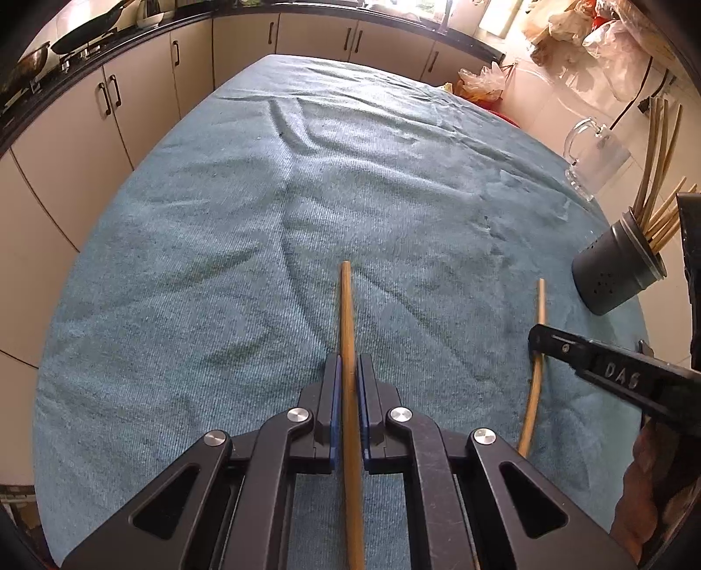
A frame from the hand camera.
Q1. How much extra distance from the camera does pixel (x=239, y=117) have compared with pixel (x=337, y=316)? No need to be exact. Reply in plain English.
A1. The gap is 7 cm.

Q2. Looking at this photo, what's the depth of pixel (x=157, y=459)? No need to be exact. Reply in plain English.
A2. The camera is 8 cm from pixel (x=157, y=459).

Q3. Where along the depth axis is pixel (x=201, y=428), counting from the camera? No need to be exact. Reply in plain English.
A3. Looks like 10 cm.

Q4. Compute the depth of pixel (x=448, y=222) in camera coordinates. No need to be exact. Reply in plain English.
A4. Pixel (x=448, y=222) sits about 19 cm away.

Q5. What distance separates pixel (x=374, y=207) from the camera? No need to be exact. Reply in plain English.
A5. Somewhere near 18 cm.

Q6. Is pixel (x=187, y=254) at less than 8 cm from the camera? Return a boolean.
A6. false

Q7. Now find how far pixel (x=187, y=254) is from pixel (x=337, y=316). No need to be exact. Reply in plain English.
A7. Approximately 9 cm.

